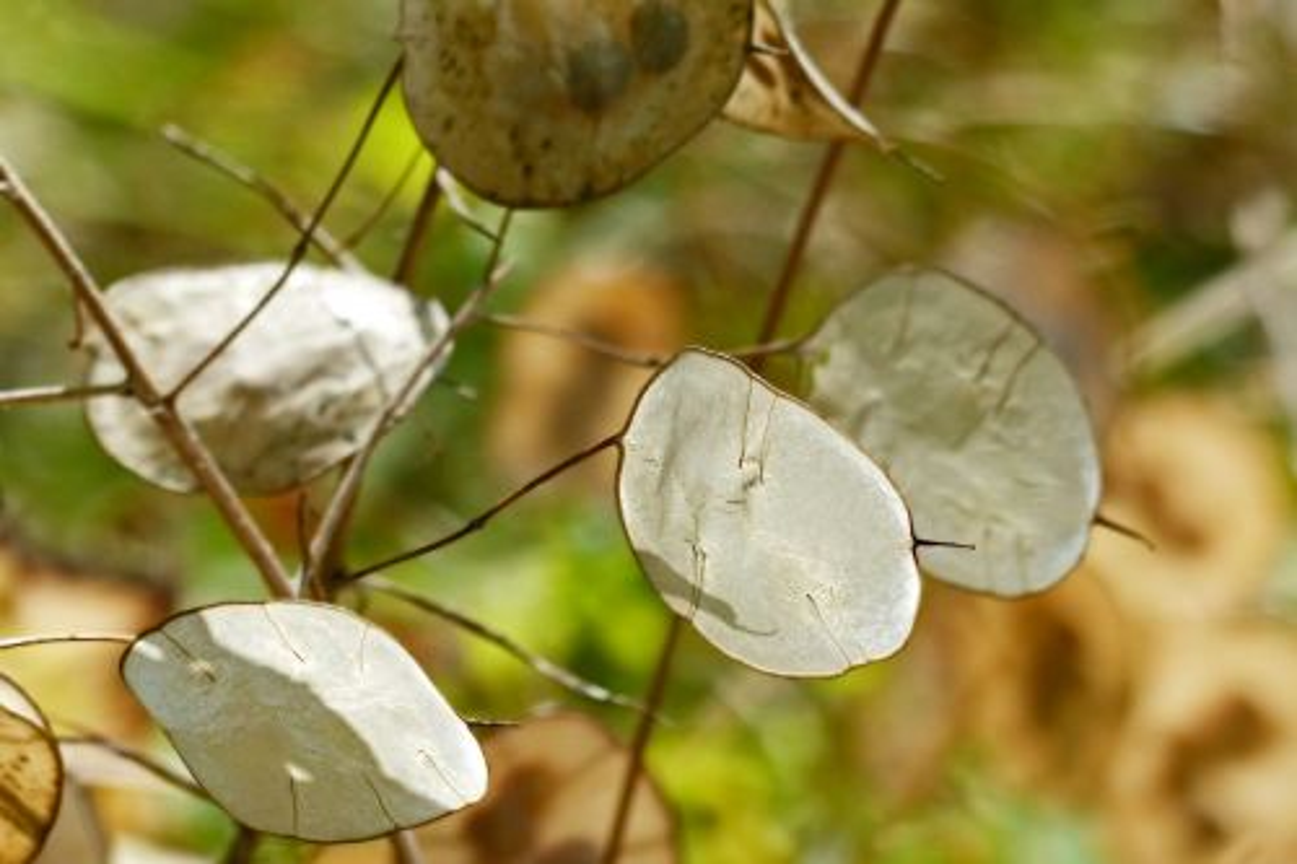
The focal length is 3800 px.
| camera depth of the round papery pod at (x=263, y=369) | 43.9 centimeters |
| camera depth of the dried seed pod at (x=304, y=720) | 38.9 centimeters |
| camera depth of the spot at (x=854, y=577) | 38.5 centimeters |
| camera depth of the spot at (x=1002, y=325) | 43.8 centimeters |
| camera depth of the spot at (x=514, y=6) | 40.2 centimeters |
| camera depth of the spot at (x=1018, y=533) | 43.4 centimeters |
